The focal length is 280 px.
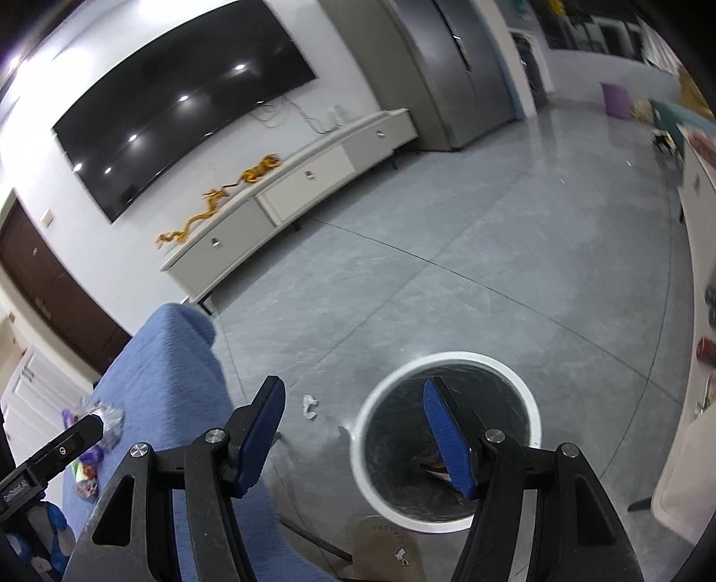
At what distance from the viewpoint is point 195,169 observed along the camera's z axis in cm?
127.9

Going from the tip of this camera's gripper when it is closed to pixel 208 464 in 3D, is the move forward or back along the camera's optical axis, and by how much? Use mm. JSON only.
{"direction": "back", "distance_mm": 69}

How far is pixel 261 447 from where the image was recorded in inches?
3.24

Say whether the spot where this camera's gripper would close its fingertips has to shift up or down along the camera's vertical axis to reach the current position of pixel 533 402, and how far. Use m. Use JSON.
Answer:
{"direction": "down", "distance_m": 0.076}

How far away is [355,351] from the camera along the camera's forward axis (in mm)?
818

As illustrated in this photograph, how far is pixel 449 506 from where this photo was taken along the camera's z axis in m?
0.32

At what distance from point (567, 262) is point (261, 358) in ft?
3.67

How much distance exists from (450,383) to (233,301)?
130.2 centimetres

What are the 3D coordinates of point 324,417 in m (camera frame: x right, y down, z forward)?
(-0.080, 0.287, 0.708)

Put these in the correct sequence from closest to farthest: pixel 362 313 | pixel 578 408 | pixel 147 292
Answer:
pixel 578 408 → pixel 362 313 → pixel 147 292

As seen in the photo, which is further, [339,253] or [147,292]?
[147,292]

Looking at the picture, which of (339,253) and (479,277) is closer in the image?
(479,277)

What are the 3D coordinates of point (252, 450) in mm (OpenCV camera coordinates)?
(-32, 44, 75)

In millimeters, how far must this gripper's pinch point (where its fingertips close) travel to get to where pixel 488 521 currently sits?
92

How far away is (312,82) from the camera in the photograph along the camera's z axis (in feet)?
4.47

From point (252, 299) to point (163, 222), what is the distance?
80.1 centimetres

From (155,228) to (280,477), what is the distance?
153.2 cm

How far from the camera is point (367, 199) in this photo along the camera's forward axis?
153.2 centimetres

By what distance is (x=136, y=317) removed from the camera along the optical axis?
4.693 ft

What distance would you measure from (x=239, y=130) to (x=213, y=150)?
7.85 inches

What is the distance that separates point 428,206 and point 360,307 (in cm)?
63.5

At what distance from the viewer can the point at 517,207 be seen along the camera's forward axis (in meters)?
0.93

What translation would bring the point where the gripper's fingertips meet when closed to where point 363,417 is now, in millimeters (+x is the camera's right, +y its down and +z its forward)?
(12, 114, 242)

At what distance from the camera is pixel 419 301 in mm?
840

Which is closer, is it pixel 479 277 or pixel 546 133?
pixel 479 277

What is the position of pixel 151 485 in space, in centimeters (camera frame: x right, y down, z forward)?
(-5.6, 4.8, 4.9)

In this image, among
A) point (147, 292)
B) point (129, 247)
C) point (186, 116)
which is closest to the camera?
point (186, 116)
